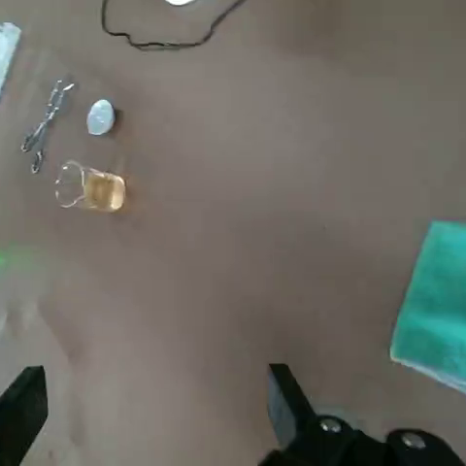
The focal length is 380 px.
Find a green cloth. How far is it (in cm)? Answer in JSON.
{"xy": [442, 335], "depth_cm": 35.1}
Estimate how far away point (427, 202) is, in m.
0.378
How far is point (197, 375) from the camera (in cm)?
53.8
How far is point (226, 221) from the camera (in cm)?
53.2
